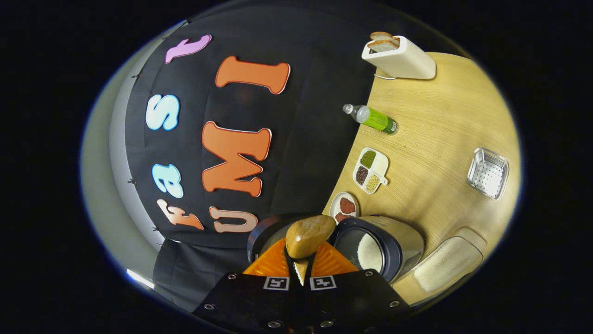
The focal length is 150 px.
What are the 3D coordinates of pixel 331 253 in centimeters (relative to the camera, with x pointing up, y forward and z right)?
(-7.6, 10.0, 2.8)

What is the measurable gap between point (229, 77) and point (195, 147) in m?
0.38

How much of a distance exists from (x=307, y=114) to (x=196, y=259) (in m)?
1.38

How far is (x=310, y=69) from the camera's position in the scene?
48.6cm

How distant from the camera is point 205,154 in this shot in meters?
0.58

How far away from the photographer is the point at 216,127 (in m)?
0.53

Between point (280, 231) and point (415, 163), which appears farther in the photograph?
point (415, 163)

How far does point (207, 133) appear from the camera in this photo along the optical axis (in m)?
0.53

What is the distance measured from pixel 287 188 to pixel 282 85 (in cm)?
55.9

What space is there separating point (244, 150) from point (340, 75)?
587mm

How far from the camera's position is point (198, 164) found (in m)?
0.59

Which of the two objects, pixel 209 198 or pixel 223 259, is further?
pixel 223 259

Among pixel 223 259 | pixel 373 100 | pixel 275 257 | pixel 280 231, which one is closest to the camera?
pixel 275 257

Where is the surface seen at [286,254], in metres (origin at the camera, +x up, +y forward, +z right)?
(-0.076, 0.100, -0.010)

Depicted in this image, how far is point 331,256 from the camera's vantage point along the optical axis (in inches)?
3.76

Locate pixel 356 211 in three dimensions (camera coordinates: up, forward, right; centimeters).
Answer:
(-18.7, 54.4, 23.7)

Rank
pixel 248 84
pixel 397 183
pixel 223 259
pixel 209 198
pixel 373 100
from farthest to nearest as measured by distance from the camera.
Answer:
pixel 223 259 → pixel 209 198 → pixel 373 100 → pixel 248 84 → pixel 397 183

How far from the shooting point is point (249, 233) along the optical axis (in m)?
0.92

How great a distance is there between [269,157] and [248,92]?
33.9cm

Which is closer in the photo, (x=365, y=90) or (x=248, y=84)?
(x=248, y=84)

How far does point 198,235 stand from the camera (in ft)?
2.72

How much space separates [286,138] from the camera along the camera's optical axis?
628mm

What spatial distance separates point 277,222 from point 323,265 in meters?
0.20
